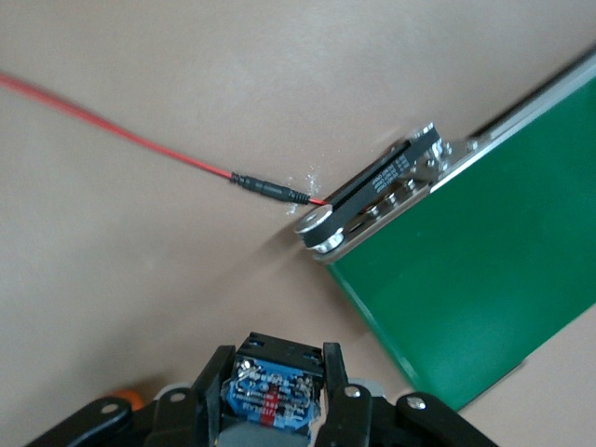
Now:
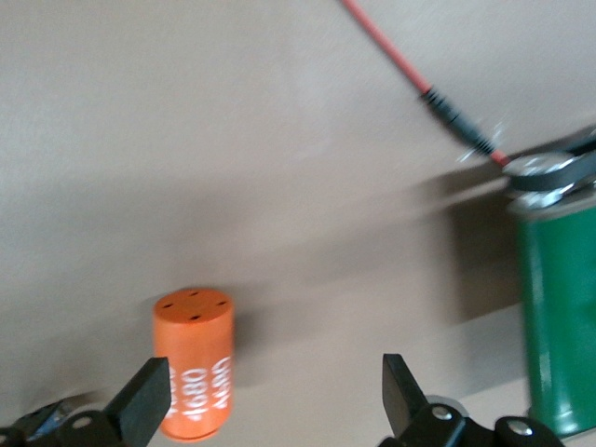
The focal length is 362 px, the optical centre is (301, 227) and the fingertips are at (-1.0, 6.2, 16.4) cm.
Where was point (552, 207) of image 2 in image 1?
[340, 246]
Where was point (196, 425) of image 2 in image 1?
out of view
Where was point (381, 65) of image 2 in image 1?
[183, 170]
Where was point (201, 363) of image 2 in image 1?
out of view
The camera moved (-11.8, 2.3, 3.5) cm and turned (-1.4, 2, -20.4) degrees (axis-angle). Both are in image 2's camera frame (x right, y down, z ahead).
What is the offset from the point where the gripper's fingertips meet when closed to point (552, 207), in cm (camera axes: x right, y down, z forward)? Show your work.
In image 1: (340, 246)
Lens distortion: small
Corrected for the turn = (340, 246) rotated by (1.4, -2, 20.4) degrees = (320, 247)
Disparity in x = 320 - 552 = -232 px
Pixels from centre = 320 - 301 = 19 px
Depth = (focal length * move right - pixels from centre * move ahead) / disparity = (362 * (-11.8) - 19 * 3.5) / (-232) = (-4271.6 - 66.5) / (-232) = -4338.1 / (-232) = 18.7 cm
Right of the camera: about 13.2 cm
Down from the camera: about -1.1 cm
Offset = (right, down, depth) - fingertips = (13.2, -1.1, 18.7) - (-1.0, 6.2, 16.4) = (14.2, -7.3, 2.3) cm
Between the fingers? no
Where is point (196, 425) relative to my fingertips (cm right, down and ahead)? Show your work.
In image 1: out of view, so can't triangulate
Estimated depth: about 21.3 cm
Right of the camera = (x - centre x) * depth / focal length = (196 - 301) * 21.3 / 362 = -6.2 cm
Down from the camera = (y - centre y) * depth / focal length = (425 - 227) * 21.3 / 362 = 11.7 cm
Offset = (right, down, depth) - fingertips = (-6.2, 11.7, 21.3) - (-1.0, 6.2, 16.4) = (-5.2, 5.5, 4.9) cm
Between the fingers? no
